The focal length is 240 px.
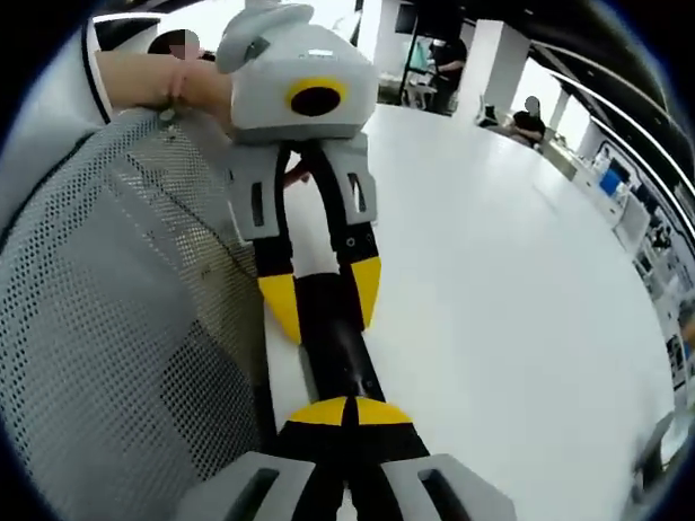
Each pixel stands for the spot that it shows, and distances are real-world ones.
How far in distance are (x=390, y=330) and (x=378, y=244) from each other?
8.7 centimetres

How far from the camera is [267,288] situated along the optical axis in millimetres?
140

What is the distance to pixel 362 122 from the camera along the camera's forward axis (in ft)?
0.367

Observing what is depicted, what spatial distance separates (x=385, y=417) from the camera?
78 mm

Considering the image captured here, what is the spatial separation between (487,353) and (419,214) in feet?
0.550

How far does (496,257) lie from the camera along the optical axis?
0.772ft

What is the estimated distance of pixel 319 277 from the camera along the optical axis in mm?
181

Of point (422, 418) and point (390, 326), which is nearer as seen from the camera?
point (422, 418)

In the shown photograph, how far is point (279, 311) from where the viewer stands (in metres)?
0.144

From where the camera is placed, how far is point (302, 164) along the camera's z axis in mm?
166

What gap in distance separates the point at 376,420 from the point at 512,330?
0.567 ft

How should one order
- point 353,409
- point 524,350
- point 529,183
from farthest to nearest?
point 529,183, point 524,350, point 353,409

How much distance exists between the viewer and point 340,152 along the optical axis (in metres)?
0.140

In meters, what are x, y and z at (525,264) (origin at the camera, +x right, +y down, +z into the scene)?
(0.221, 0.000, 0.237)

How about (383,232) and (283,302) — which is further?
(383,232)

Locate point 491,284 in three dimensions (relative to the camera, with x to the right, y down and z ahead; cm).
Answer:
(14.4, 2.2, 20.8)

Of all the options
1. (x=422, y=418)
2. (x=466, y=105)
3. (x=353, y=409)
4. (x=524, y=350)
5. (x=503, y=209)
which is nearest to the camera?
(x=353, y=409)

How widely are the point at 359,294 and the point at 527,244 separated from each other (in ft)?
0.889

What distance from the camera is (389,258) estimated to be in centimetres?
21.2

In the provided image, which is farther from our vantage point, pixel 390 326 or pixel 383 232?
pixel 383 232

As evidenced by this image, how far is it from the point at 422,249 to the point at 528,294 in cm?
13.5

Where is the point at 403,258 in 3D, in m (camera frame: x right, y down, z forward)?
(0.051, -0.002, 0.215)

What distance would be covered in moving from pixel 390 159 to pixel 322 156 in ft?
0.814
